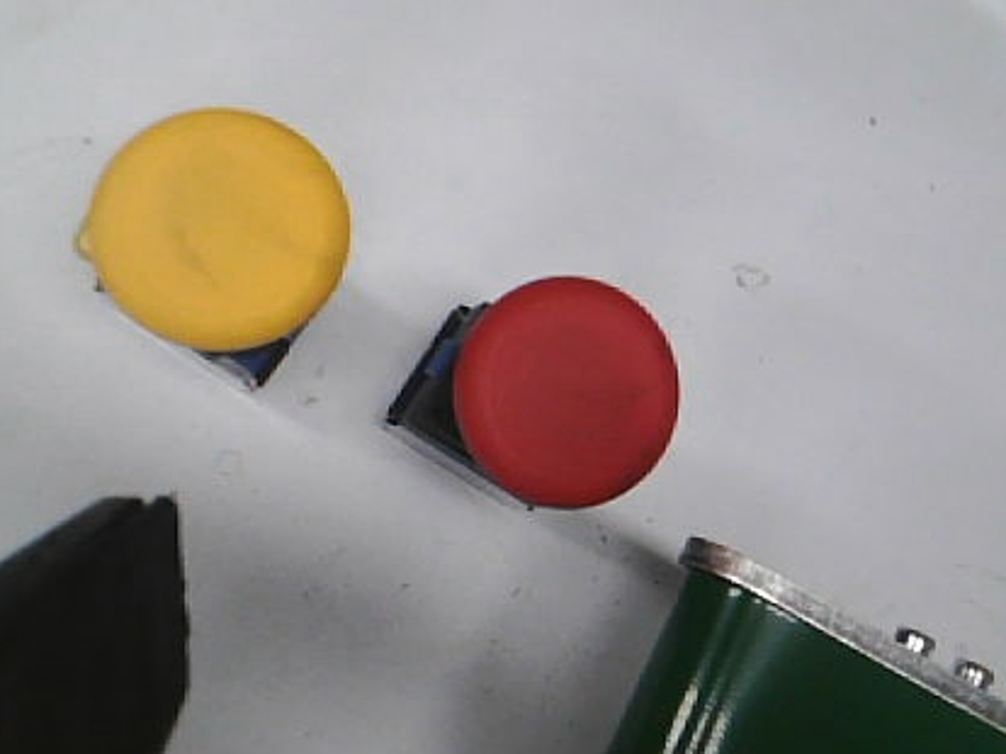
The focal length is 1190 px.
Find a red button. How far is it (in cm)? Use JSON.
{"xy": [564, 390], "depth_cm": 19.4}
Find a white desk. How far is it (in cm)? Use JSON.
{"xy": [795, 59], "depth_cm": 30.5}
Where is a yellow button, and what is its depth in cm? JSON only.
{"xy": [217, 227], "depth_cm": 18.2}
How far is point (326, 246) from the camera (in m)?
0.187
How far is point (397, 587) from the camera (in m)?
0.254
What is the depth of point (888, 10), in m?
0.316
